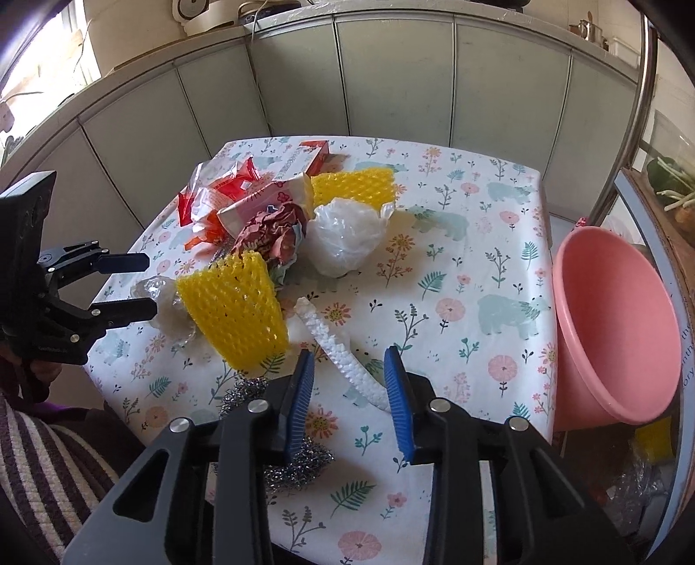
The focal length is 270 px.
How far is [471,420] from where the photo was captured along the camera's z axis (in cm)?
6.9

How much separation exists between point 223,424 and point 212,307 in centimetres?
10.5

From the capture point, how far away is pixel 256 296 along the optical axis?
161 millimetres

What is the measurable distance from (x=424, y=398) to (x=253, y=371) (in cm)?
14.0

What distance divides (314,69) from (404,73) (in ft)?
1.087

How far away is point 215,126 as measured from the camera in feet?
2.442

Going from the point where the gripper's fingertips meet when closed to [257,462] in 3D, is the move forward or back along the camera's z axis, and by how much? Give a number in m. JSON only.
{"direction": "back", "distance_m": 0.072}

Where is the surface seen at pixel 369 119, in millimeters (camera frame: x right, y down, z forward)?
(76, -634, 870)

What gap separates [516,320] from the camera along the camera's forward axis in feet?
0.594

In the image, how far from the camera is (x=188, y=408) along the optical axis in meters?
0.165

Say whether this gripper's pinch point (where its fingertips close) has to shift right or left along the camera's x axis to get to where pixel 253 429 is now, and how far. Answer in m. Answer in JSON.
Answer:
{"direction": "left", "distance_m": 0.029}

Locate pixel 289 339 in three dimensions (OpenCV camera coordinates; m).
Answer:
(-0.043, 0.038, 0.188)

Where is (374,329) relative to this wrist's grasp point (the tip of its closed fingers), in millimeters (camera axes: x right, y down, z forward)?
(18, -5, 66)

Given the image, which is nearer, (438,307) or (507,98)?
(438,307)

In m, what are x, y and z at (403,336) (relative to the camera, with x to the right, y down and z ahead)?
(0.039, 0.036, 0.189)

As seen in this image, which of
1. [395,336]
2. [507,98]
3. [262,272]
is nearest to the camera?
[262,272]

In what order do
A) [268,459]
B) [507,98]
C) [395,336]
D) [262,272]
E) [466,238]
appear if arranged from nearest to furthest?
1. [268,459]
2. [262,272]
3. [395,336]
4. [466,238]
5. [507,98]

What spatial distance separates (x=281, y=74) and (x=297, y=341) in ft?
3.523

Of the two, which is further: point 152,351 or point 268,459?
point 152,351

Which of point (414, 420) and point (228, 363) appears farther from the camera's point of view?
point (228, 363)

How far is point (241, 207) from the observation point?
0.218 metres

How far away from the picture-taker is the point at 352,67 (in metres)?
0.704

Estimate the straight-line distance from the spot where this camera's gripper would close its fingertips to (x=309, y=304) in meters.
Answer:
0.054

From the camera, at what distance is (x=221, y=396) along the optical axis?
172 millimetres

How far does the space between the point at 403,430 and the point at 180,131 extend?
0.939 meters

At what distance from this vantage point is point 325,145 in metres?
0.328

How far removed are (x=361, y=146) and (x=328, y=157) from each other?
50mm
